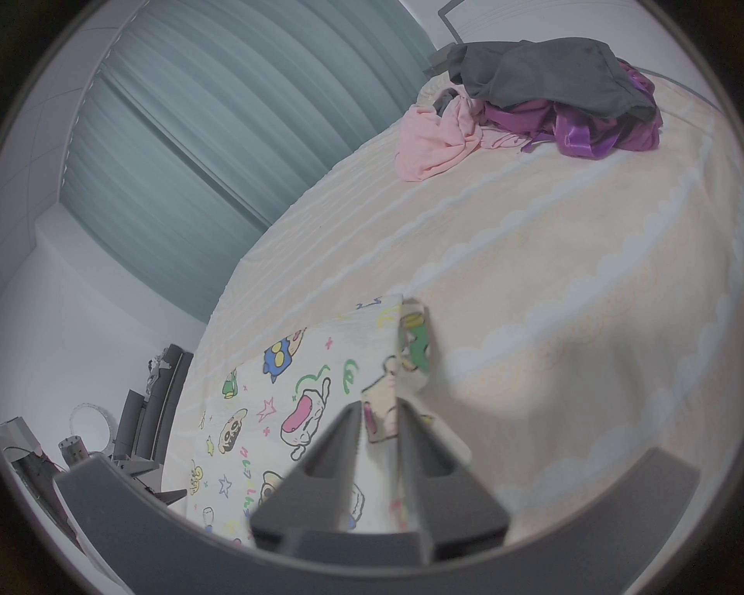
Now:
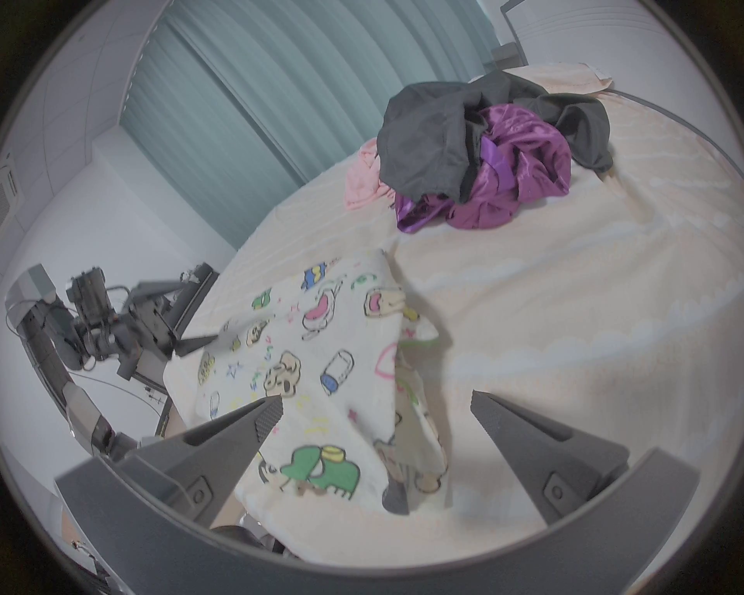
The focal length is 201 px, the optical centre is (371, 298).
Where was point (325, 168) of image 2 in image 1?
[289, 207]
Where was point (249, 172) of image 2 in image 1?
[204, 230]
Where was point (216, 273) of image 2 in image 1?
[189, 353]
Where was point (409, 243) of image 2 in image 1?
[618, 168]
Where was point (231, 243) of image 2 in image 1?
[197, 317]
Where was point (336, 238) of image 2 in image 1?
[463, 199]
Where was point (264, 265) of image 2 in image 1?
[279, 307]
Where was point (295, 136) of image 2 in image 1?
[250, 177]
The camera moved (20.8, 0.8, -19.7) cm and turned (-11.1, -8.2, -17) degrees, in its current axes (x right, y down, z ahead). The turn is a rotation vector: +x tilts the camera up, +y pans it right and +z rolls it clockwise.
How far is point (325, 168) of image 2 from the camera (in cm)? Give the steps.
Same point in image 1: (289, 207)
Lens distortion: too large to triangulate
Depth ≈ 140.2 cm
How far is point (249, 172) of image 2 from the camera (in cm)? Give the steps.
Same point in image 1: (204, 230)
Lens distortion: too large to triangulate
Depth ≈ 144.7 cm
